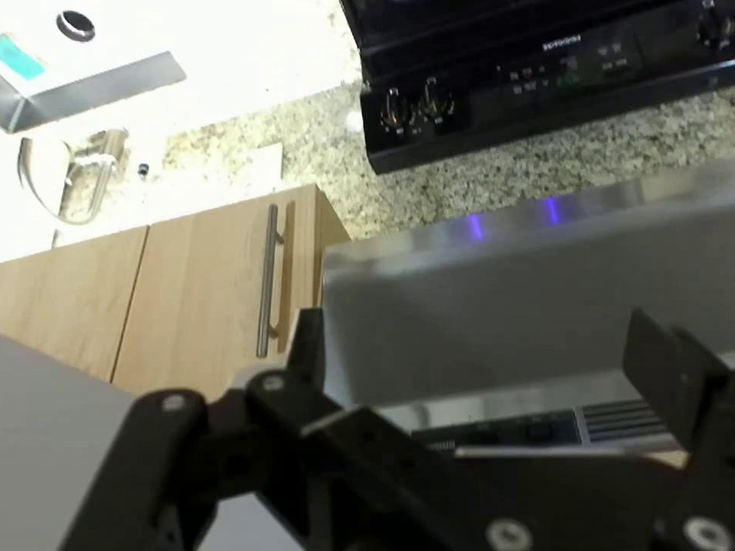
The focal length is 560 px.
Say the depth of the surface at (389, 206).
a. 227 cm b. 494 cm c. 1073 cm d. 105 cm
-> d. 105 cm
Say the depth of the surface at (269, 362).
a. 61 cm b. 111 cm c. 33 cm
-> a. 61 cm
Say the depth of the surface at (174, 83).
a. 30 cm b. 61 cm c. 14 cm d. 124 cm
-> d. 124 cm
